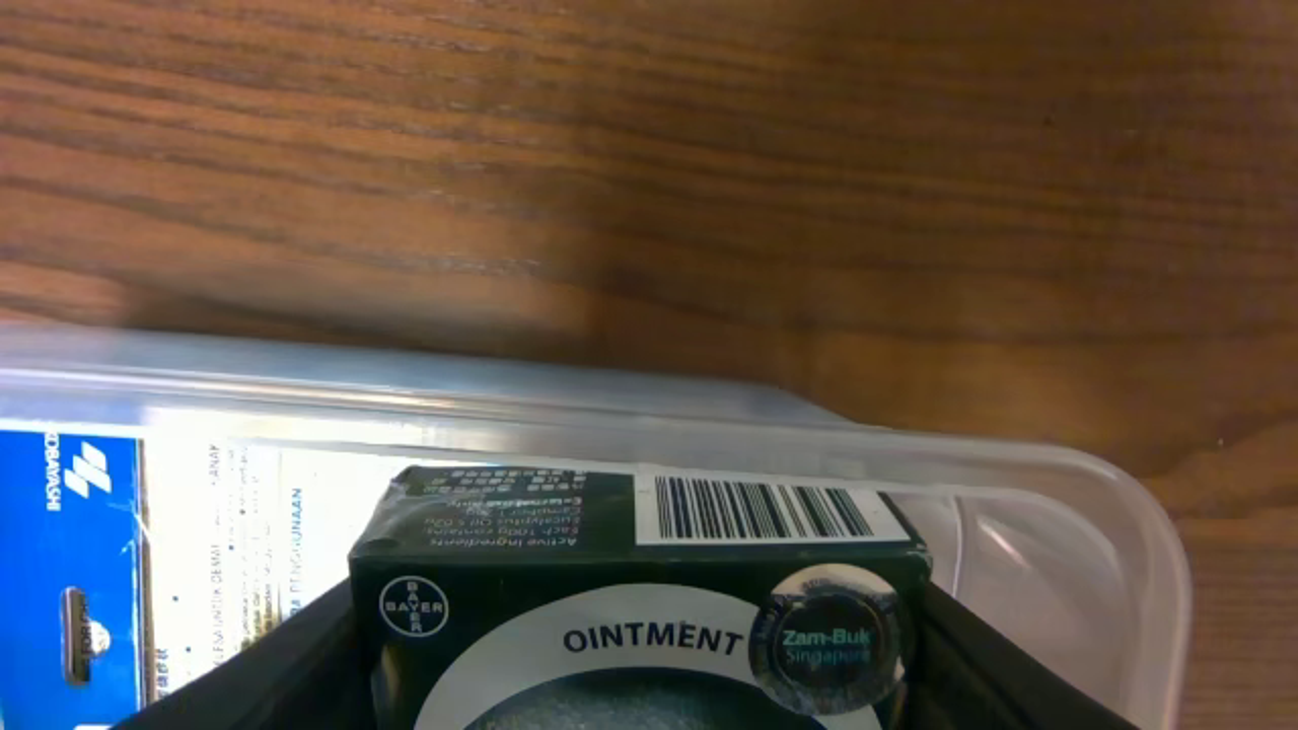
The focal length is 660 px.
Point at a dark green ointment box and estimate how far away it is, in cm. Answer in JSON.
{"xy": [589, 599], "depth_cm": 7.0}
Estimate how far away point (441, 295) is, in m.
0.158
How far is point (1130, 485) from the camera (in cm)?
17.5
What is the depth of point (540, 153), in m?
0.155
